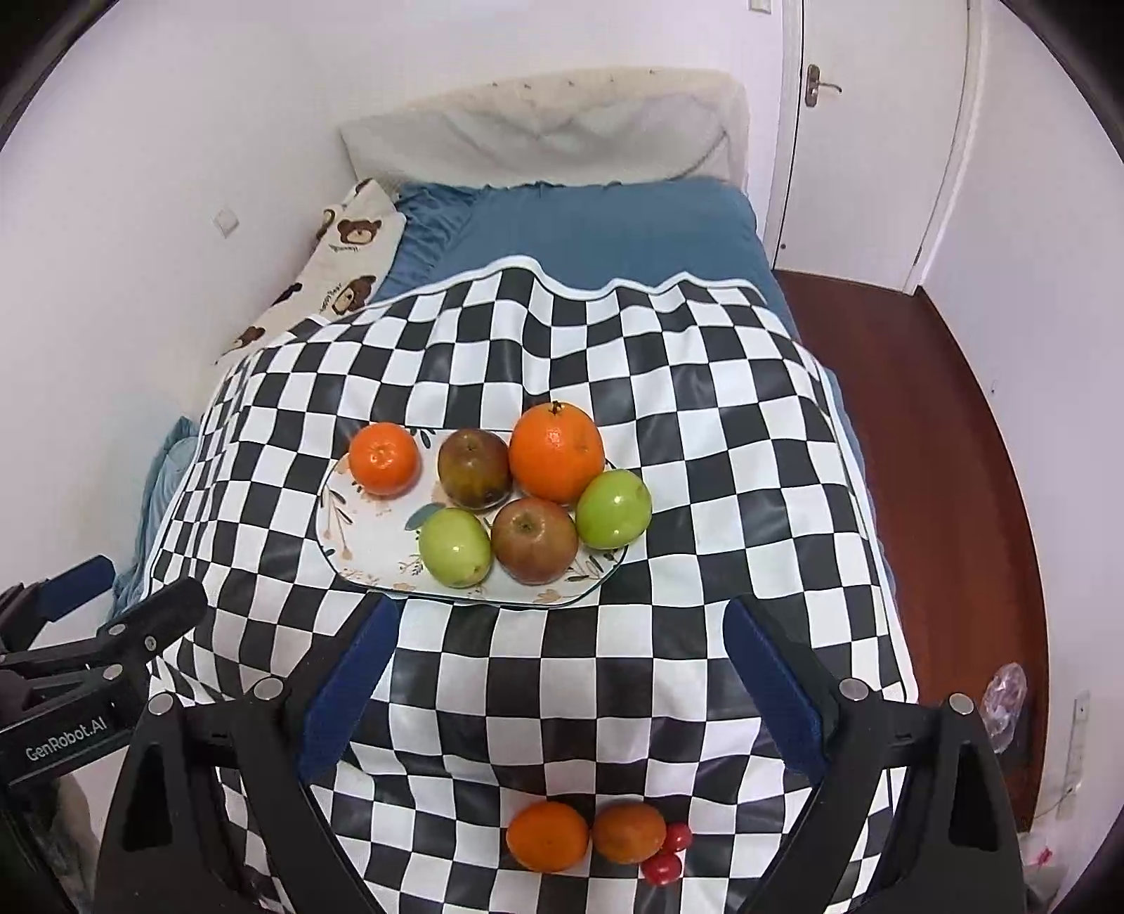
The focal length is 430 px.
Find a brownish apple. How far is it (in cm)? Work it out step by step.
Pixel: (532, 531)
Edges: (502, 507), (565, 570)
Apparent size = sqrt((565 - 502)**2 + (570 - 507)**2) = 89 px
Real size ~ 6.2 cm
Depth = focal length * real size / apparent size = 430 * 6.2 / 89 = 30.0 cm
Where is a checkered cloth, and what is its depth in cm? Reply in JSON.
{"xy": [615, 696], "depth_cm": 25.5}
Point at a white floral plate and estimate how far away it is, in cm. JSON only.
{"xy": [369, 534], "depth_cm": 34.9}
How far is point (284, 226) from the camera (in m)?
1.064
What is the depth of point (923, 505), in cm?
101.1
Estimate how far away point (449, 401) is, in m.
0.392
